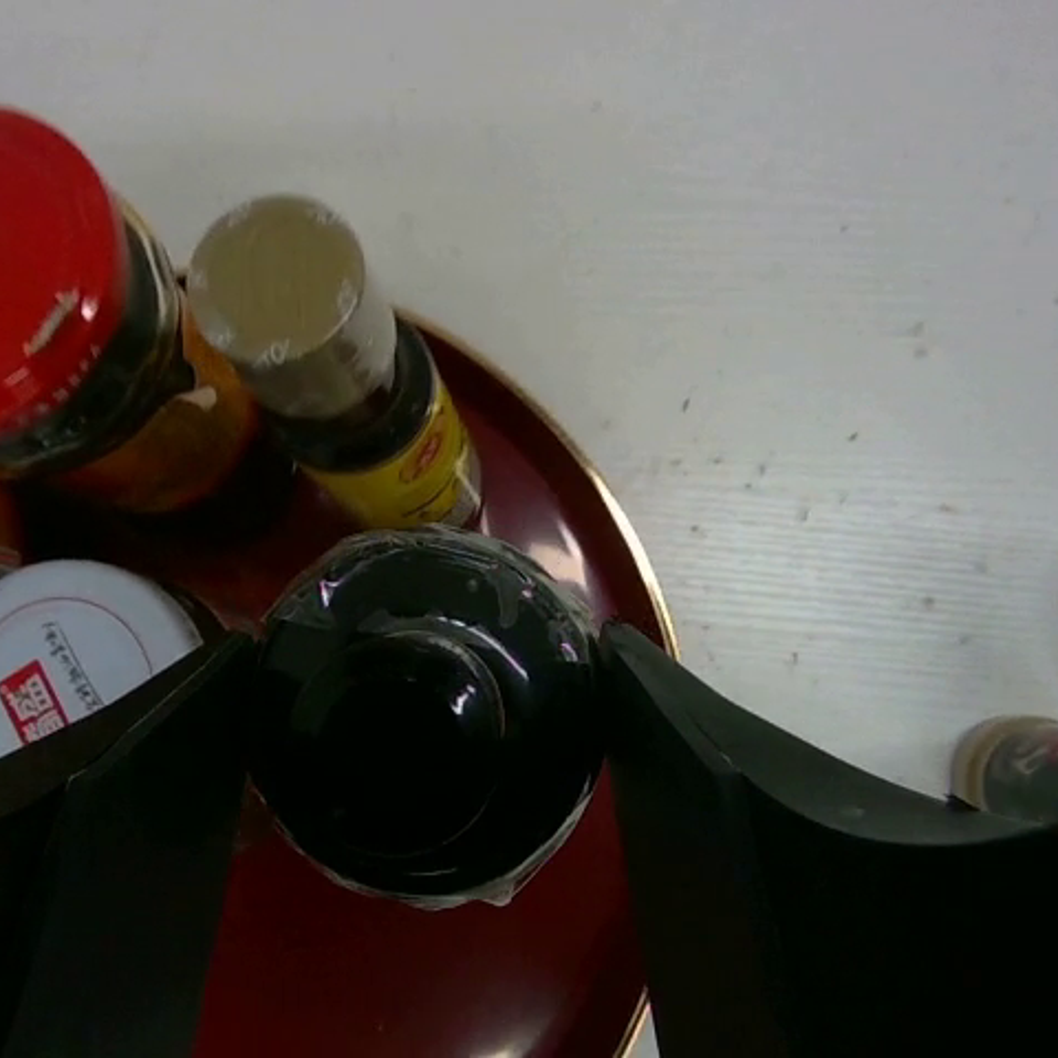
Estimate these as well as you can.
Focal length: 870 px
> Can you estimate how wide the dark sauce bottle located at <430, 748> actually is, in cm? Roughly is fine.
Roughly 5 cm
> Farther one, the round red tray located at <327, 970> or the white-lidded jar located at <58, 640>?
The round red tray
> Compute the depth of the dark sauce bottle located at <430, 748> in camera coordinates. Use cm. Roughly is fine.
Roughly 11 cm
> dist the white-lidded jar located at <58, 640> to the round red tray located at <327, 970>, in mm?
Roughly 141 mm
